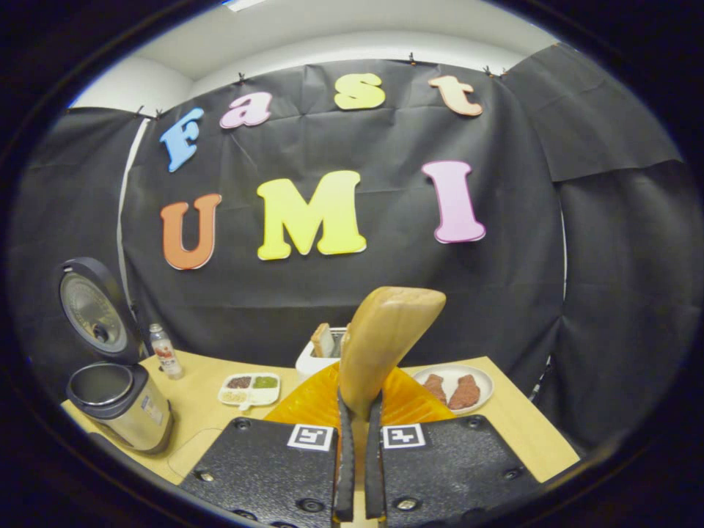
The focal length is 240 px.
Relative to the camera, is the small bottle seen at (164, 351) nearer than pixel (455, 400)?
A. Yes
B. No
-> B
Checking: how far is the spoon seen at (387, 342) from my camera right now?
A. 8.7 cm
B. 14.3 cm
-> A
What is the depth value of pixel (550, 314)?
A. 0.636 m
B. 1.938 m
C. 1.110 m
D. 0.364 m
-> A
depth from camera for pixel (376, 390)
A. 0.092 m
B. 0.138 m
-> A
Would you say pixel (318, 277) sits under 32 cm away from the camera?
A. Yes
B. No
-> B
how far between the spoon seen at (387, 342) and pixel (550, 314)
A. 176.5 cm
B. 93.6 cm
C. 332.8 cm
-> B
